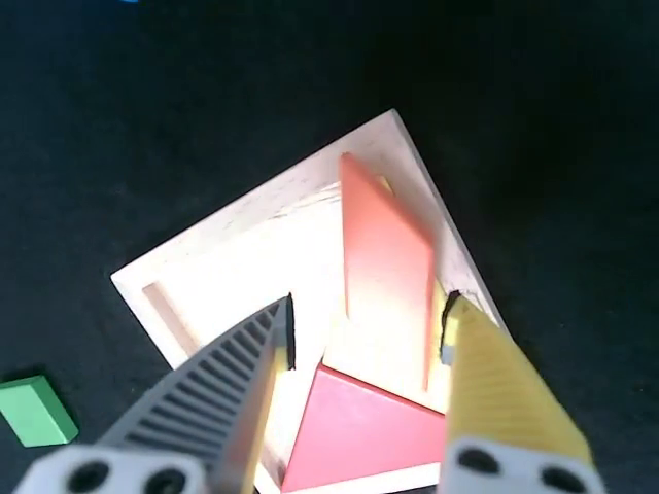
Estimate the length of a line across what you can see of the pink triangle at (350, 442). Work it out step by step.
Physical span ≈ 4.8 cm
Edge pixels: (300, 427), (424, 465)
Apparent span = √((424 - 300)² + (465 - 427)²) = 130 px
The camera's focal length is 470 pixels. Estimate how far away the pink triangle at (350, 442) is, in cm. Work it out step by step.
Distance from the camera = focal length · physical span / apparent span = 470 · 4.8 / 130 = 17.4 cm
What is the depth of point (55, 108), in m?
0.17
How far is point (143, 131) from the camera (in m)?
0.16
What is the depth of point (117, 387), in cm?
22.0
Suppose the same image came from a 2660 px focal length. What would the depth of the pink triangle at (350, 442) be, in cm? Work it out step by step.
Distance from the camera = focal length · physical span / apparent span = 2660 · 4.8 / 130 = 98.2 cm
